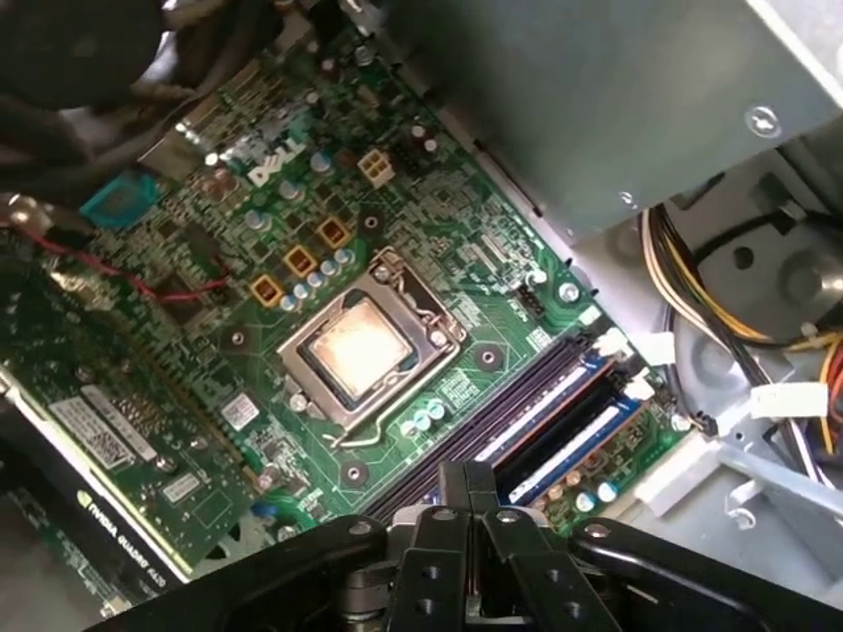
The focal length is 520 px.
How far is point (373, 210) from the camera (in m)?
0.219
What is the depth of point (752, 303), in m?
0.227
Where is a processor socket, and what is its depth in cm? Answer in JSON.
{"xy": [385, 336], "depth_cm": 21.5}
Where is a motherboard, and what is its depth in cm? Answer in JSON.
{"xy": [308, 310], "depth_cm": 21.7}
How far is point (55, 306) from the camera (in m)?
0.189
